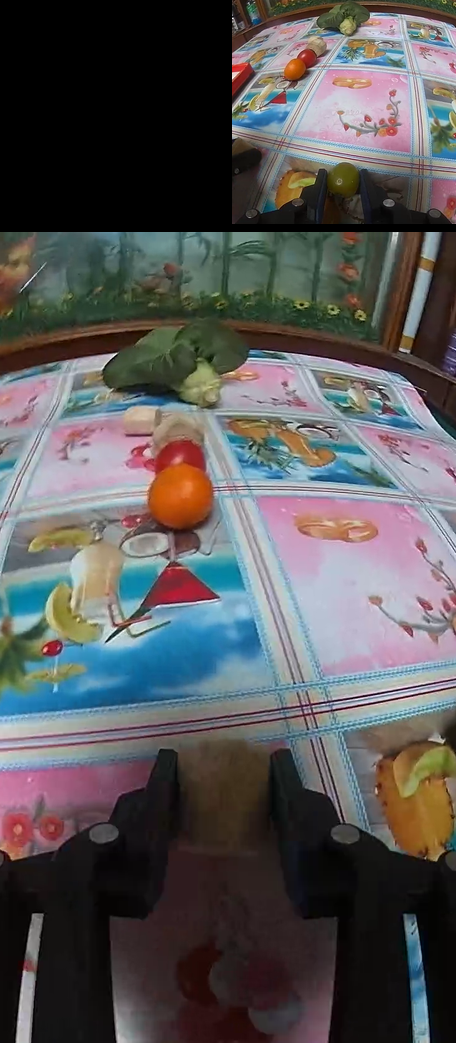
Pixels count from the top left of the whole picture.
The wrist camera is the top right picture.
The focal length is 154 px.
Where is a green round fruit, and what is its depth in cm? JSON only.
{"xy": [343, 182], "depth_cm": 10.3}
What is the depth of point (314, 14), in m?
0.946
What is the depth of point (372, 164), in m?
0.132
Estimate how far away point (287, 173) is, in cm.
13.7
